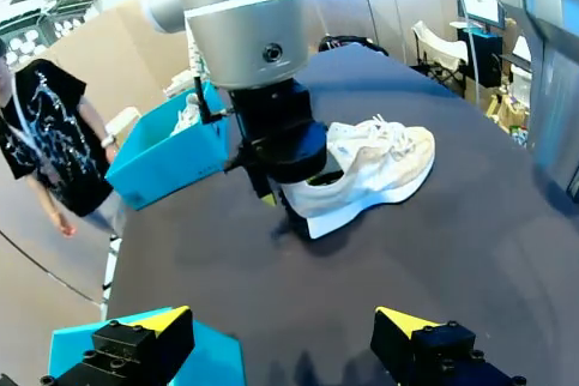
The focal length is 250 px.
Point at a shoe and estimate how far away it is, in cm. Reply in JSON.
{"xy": [384, 158], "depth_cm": 33.4}
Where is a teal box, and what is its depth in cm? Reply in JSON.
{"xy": [155, 164], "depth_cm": 54.2}
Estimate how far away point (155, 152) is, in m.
0.519
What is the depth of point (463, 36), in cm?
153.7
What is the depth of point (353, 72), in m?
0.740
